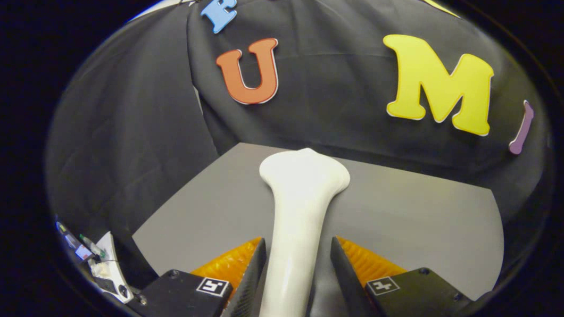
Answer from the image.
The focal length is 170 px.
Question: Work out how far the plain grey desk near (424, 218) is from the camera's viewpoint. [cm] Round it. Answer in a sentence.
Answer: Along the camera's viewing axis, the plain grey desk near (424, 218) is 15 centimetres out.

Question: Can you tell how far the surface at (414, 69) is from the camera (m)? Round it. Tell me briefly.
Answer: The surface at (414, 69) is at a depth of 0.28 metres.

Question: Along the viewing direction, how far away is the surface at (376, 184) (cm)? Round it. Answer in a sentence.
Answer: The distance between the lens and the surface at (376, 184) is 22 centimetres.

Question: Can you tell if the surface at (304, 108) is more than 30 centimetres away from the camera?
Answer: Yes

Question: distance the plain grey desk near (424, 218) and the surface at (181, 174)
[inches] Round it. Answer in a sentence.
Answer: The direct distance between the plain grey desk near (424, 218) and the surface at (181, 174) works out to 38 inches.

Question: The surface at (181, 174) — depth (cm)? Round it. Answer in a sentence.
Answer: The range from the camera to the surface at (181, 174) is 80 centimetres.

